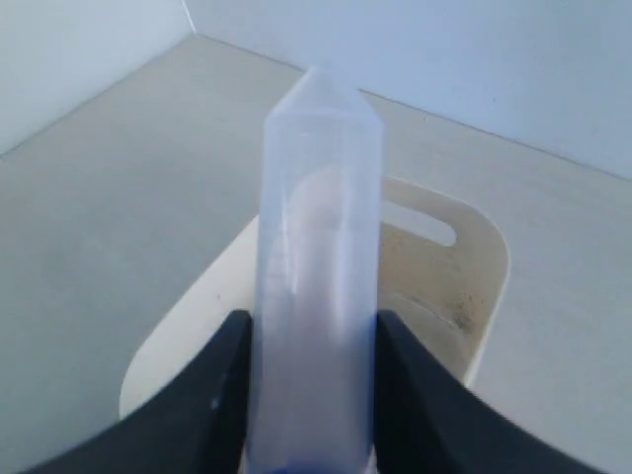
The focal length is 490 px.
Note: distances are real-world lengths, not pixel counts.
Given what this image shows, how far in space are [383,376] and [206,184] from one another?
0.51m

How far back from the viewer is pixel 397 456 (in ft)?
0.20

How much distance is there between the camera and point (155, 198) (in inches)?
22.88

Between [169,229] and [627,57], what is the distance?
47.9cm

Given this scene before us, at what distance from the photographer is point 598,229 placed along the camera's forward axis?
0.46 m

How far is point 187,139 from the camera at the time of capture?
2.126ft

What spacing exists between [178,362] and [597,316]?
33.3 cm

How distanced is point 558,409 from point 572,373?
3.2 centimetres

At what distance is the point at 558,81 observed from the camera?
0.49m

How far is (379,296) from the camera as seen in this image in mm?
446

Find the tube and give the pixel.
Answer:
(316, 248)

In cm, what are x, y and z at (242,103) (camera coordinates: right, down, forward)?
(-10.1, -15.9, 68.2)

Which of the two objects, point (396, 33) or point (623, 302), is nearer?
point (623, 302)

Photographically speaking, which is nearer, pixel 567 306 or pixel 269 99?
pixel 567 306

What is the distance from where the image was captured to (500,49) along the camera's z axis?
0.51 metres

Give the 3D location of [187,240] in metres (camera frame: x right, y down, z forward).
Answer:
(-0.138, 0.026, 0.526)

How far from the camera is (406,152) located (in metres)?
0.57
